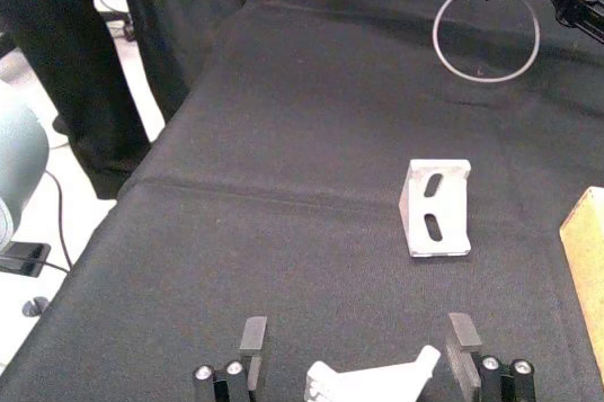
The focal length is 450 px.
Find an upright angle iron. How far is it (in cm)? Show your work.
Position in the image: (437, 208)
Opposite edges: (434, 159), (434, 256)
Span in the image = 256 - 159 = 97 px
Physical span ≈ 5.6 cm
Depth = focal length · physical span / span in the image = 450 · 5.6 / 97 = 26.0 cm
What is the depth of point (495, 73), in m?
0.405
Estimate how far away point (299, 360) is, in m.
0.212
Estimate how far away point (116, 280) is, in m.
0.233
